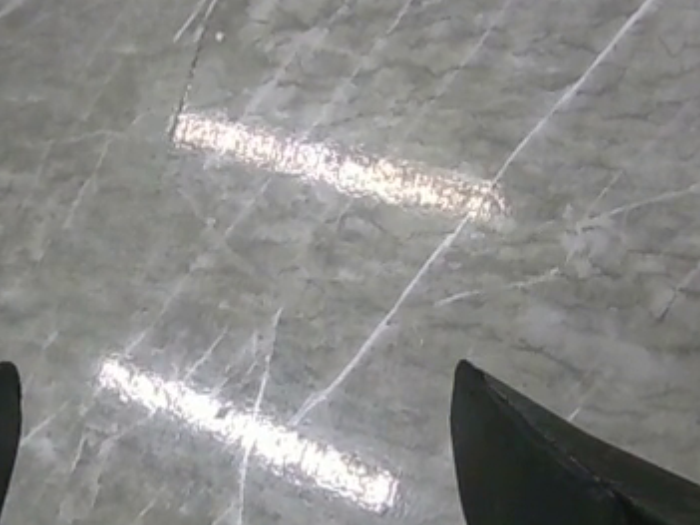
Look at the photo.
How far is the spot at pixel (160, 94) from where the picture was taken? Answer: 358 mm.
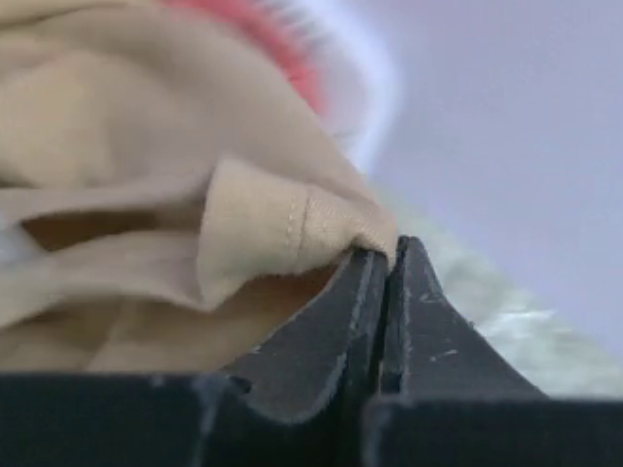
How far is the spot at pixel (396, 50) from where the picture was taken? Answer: 417 mm.
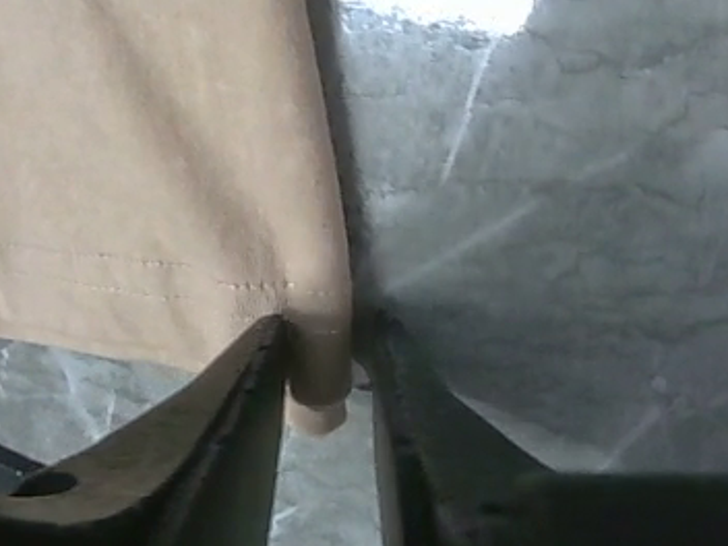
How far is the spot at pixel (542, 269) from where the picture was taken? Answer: 130 mm.
